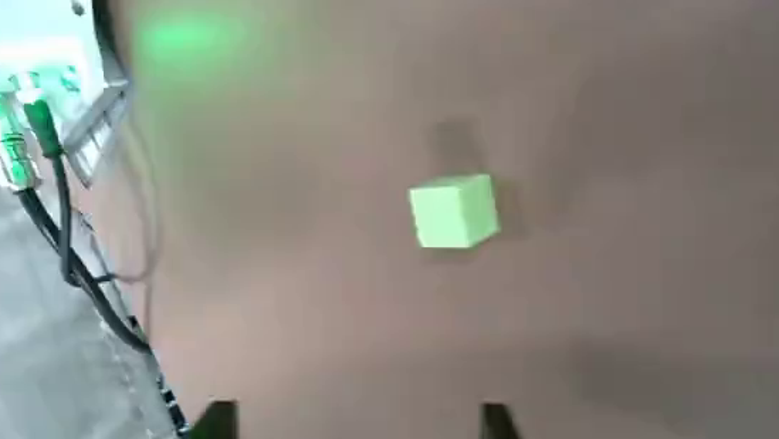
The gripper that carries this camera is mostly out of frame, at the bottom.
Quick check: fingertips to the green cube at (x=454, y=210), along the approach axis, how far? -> Still 2.6 cm.
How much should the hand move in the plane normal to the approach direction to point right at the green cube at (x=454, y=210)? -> Move the gripper 2.8 cm to the right and 5.8 cm up.
